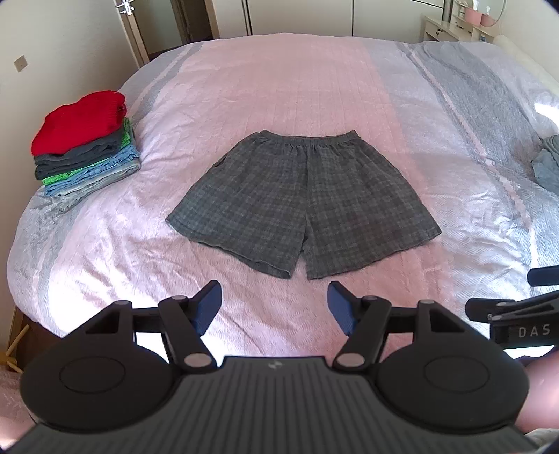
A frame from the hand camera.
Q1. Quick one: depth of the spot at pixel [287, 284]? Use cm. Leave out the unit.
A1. 41.7

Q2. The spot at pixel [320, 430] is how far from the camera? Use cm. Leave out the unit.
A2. 3.9

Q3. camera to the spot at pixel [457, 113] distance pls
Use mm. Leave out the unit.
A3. 677

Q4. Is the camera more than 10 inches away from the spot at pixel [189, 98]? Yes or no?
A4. Yes.

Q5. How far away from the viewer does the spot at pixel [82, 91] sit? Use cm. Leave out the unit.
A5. 133.5

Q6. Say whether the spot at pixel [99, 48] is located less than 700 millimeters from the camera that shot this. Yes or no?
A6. No.

